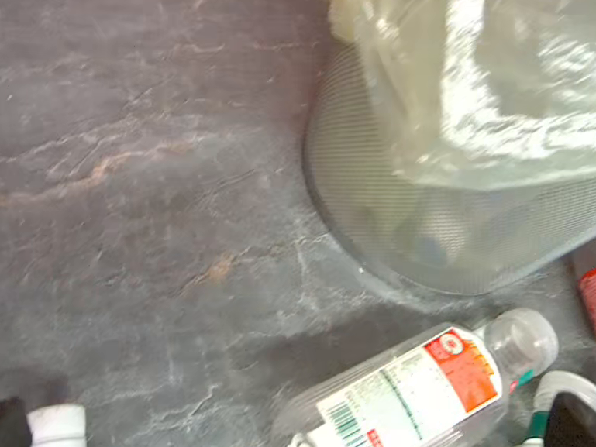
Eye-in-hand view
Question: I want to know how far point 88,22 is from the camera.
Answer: ~43.9cm.

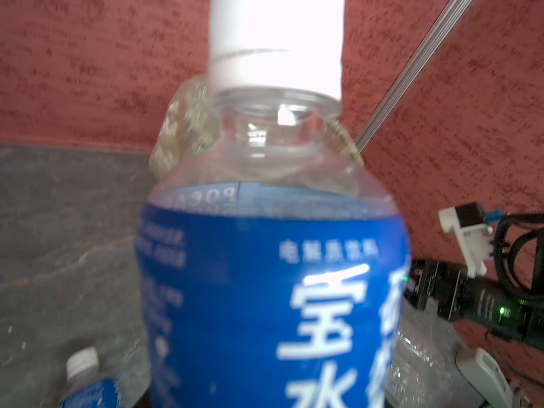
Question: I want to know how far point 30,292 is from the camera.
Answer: ~32.0cm.

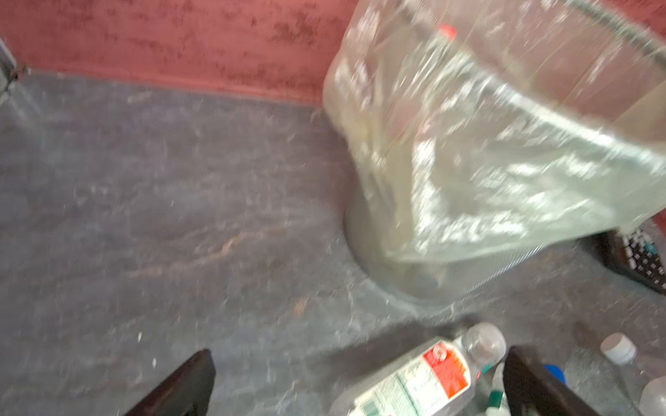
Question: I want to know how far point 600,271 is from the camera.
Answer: ~45.1cm.

